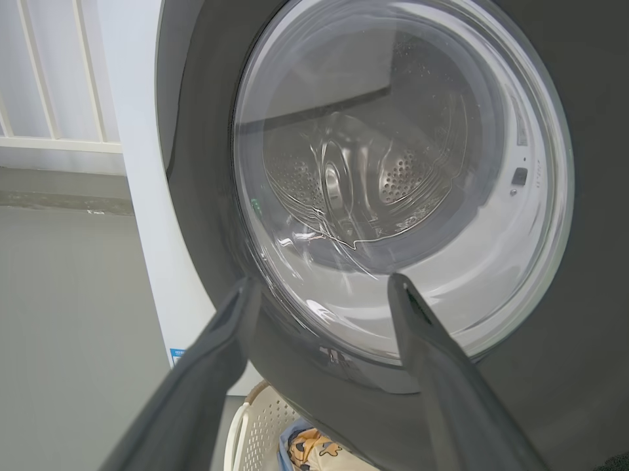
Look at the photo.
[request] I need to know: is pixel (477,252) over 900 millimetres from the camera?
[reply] no
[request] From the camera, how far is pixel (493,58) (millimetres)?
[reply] roughly 315 millimetres
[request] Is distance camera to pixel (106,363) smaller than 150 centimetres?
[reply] yes
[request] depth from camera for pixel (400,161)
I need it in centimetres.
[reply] roughly 41 centimetres
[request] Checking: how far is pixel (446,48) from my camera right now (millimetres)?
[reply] roughly 323 millimetres
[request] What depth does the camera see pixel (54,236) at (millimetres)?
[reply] roughly 1009 millimetres
